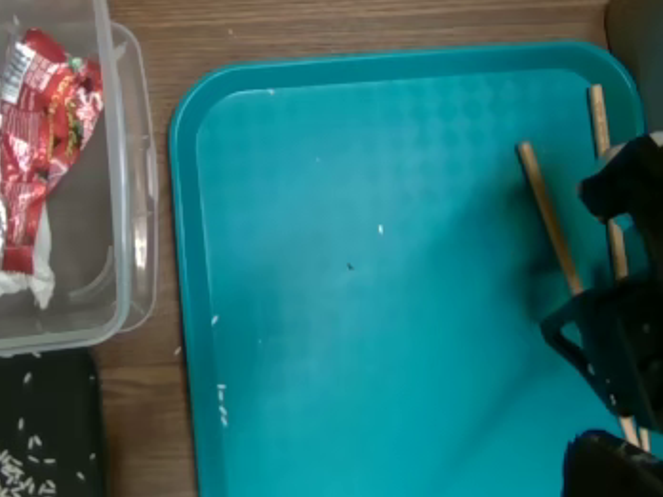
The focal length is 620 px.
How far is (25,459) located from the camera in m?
0.36

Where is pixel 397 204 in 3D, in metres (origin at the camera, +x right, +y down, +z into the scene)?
(0.041, -0.028, 0.403)

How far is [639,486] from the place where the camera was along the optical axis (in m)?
0.08

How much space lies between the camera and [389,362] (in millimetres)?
401

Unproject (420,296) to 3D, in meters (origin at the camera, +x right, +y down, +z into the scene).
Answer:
(0.056, 0.030, 0.405)

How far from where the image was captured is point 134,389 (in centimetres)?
37.6

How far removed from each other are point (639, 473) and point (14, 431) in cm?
37.0

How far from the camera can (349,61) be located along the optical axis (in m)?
0.39

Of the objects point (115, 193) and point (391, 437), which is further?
point (391, 437)

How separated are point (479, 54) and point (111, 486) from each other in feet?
1.17

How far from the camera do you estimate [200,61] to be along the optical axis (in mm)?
386

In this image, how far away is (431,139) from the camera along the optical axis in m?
0.41

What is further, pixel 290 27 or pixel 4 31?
pixel 290 27

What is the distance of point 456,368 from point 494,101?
17.6 cm

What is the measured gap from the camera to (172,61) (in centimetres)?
38.3

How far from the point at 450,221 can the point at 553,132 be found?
0.09m

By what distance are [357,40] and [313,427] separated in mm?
250

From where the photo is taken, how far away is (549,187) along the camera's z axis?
1.379 feet

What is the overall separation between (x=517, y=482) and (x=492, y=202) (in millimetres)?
182

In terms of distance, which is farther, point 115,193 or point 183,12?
point 183,12

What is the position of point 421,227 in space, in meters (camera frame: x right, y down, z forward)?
(0.057, -0.014, 0.406)
